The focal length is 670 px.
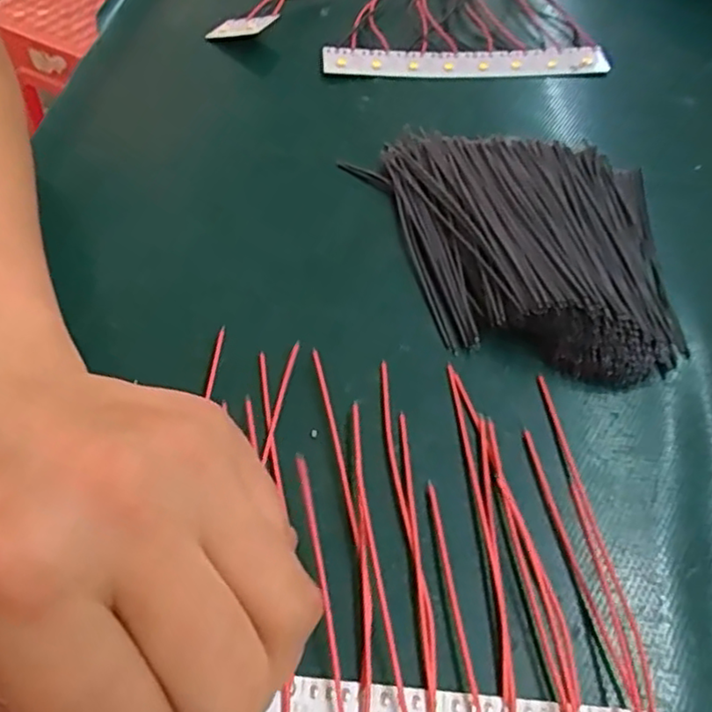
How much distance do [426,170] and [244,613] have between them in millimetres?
223

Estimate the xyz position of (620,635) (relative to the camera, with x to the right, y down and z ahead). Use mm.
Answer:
(76, 81, 194)

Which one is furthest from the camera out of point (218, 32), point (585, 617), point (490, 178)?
point (218, 32)

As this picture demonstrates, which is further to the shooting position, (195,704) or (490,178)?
(490,178)

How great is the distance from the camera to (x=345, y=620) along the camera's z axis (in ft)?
0.644

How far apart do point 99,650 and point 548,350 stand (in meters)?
0.181

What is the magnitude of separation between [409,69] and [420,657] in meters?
0.305

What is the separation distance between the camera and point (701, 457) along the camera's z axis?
0.746 feet

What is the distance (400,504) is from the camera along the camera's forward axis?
0.216 m

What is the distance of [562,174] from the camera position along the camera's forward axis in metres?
0.292

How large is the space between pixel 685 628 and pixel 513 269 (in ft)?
0.436

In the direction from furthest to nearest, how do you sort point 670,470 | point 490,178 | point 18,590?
point 490,178 > point 670,470 > point 18,590

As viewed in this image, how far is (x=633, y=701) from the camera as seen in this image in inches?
7.22

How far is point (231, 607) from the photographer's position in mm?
140

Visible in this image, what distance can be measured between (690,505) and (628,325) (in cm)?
6.4

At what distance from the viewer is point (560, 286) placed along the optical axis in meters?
0.246

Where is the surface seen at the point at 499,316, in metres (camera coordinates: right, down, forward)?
(0.054, -0.015, 0.253)

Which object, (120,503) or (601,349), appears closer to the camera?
(120,503)

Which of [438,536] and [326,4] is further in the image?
[326,4]

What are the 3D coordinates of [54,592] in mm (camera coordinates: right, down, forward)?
(-54, 42, 119)

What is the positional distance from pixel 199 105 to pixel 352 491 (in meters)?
0.281

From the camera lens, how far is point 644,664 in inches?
7.45

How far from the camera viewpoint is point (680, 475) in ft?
0.734
